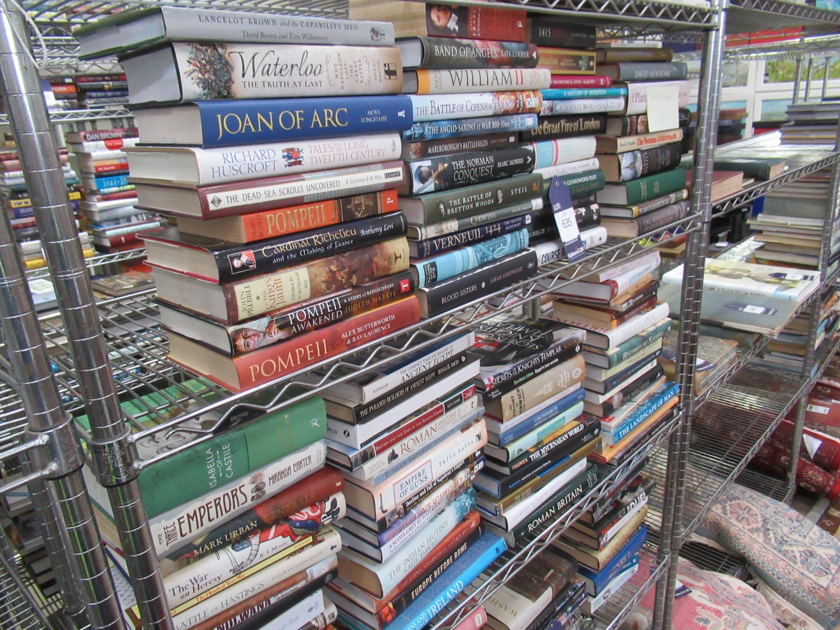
A ruler laid along the blue auction lot tag at <565, 218> would read about 4.3 inches.
Looking at the book titled 'joan of arc' at <271, 120> and the blue auction lot tag at <565, 218>, the camera sits closer to the book titled 'joan of arc'.
At its longest, the hardcover book at <219, 29> measures roughly 10.5 inches.
Tip to tip, the book titled 'joan of arc' at <271, 120> measures about 9.5 inches.
Seen from the camera, the hardcover book at <219, 29> lies at a depth of 24.7 inches.
